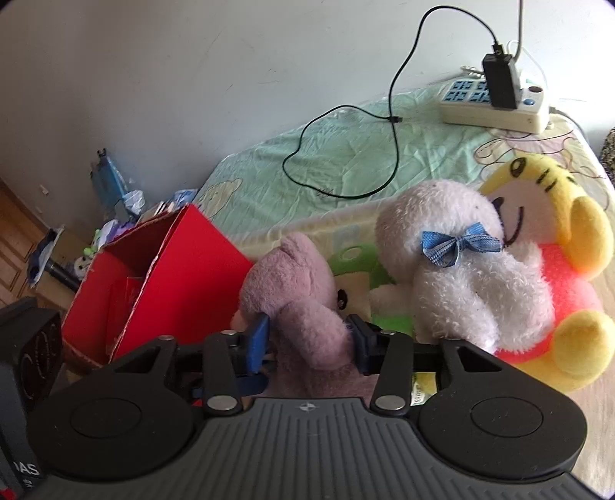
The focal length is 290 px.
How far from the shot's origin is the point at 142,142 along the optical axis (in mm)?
744

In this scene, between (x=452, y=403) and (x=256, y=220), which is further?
(x=256, y=220)

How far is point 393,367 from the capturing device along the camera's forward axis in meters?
0.07

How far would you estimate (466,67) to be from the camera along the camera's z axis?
0.35 m

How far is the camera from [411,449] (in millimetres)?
40

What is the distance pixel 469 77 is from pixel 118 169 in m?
1.11

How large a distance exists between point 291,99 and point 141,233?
0.41 meters

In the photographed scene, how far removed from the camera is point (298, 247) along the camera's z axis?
15.4 centimetres

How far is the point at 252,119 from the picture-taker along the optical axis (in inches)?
24.30

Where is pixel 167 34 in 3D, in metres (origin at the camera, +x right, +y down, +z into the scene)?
(-0.318, -0.480, 0.447)

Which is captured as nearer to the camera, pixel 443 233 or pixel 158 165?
pixel 443 233

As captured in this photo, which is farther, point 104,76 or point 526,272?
point 104,76

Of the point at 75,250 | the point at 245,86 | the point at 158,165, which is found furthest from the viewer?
the point at 75,250

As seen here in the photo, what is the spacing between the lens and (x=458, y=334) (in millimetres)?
96

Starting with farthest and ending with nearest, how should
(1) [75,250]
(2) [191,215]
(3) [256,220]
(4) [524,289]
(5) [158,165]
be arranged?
(1) [75,250] > (5) [158,165] > (3) [256,220] > (2) [191,215] > (4) [524,289]

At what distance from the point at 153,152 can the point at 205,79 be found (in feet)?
1.15

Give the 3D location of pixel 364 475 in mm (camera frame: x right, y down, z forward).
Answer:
(9, 37, 35)

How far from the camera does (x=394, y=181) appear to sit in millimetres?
336

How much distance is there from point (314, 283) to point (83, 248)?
1.47m

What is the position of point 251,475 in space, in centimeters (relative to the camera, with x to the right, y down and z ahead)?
(-0.9, 3.7, 3.5)

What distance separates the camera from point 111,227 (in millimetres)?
828

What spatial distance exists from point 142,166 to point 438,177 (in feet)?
3.02

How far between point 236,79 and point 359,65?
0.875ft
